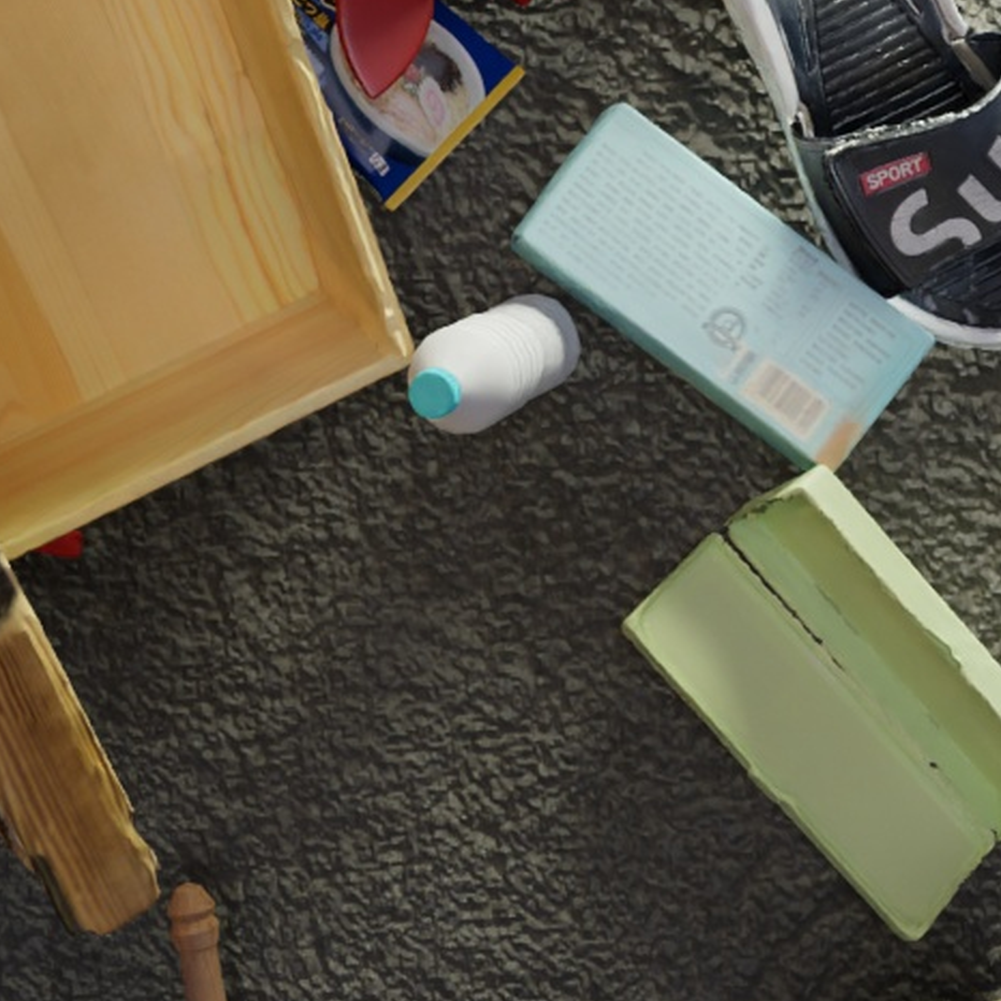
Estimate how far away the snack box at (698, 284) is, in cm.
86.1
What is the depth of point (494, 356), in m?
0.801
